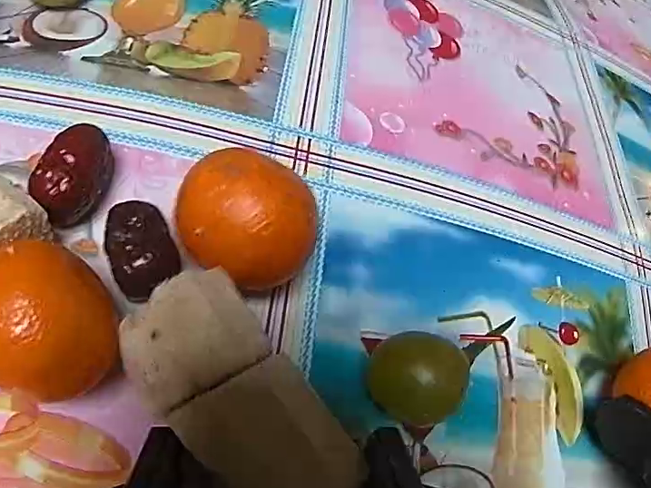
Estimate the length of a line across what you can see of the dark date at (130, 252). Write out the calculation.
True size ≈ 1.6 cm
Edges: (109, 262), (170, 234)
Size in pixels = √((170 - 109)² + (262 - 234)²) = 67 px
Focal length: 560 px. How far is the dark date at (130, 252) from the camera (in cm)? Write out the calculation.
Depth = focal length · true size / size in pixels = 560 · 1.6 / 67 = 13.4 cm
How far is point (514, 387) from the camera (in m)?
0.16
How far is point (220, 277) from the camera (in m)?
0.12
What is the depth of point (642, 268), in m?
0.20
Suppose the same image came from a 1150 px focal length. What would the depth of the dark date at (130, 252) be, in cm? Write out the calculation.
Depth = focal length · true size / size in pixels = 1150 · 1.6 / 67 = 27.5 cm
